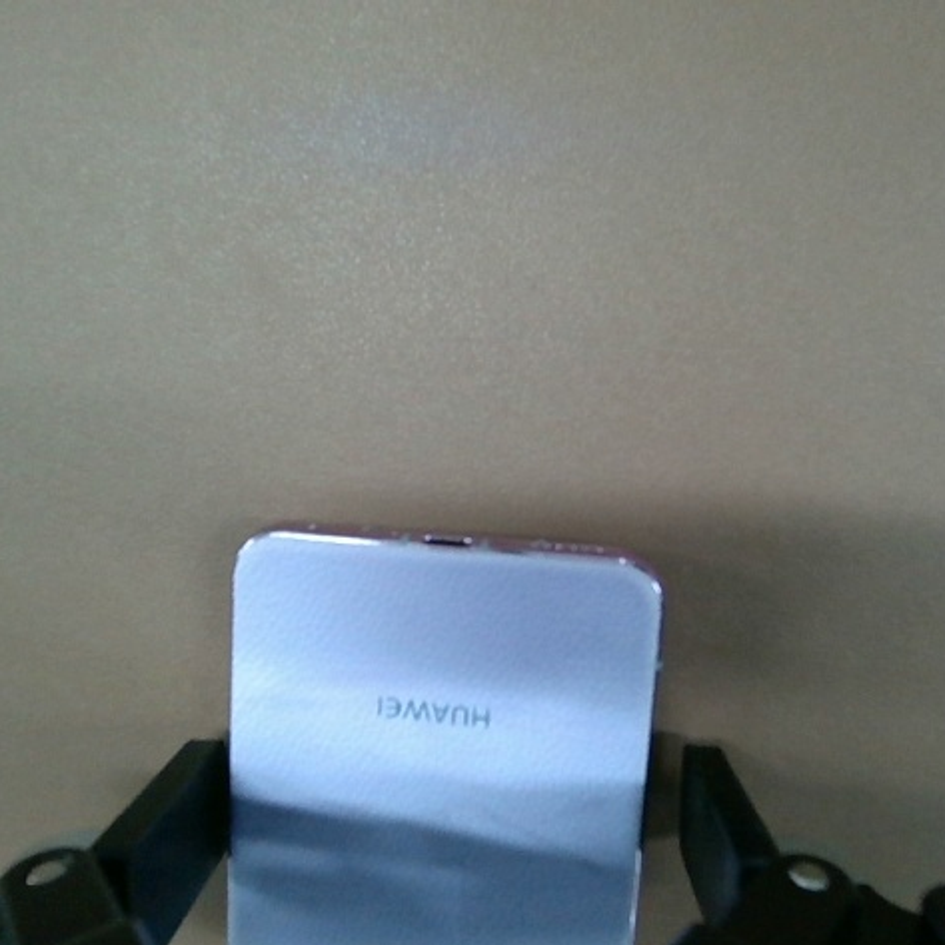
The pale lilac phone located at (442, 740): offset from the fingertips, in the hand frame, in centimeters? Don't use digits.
Left: zero centimetres; up: two centimetres; back: three centimetres
